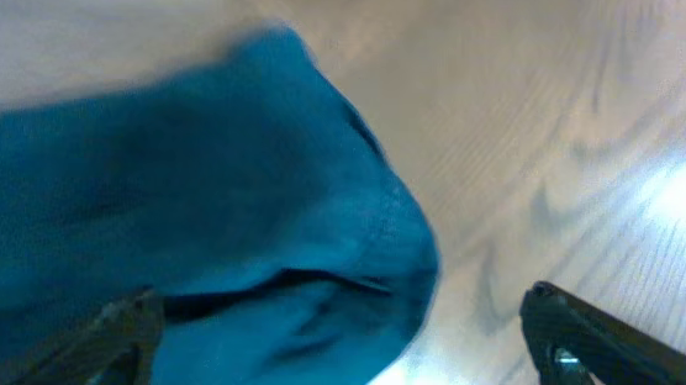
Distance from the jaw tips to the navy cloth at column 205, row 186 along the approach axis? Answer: 16.7 centimetres.
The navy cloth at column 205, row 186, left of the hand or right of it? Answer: Left.
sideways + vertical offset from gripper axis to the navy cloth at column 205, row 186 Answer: 9.4 centimetres to the left and 6.2 centimetres down.
